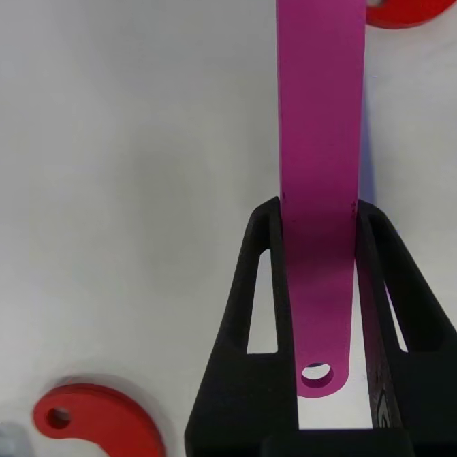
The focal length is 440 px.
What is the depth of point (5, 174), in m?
0.167
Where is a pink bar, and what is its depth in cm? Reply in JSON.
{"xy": [321, 16], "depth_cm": 10.1}
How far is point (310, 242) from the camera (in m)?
0.125
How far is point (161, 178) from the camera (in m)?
0.171
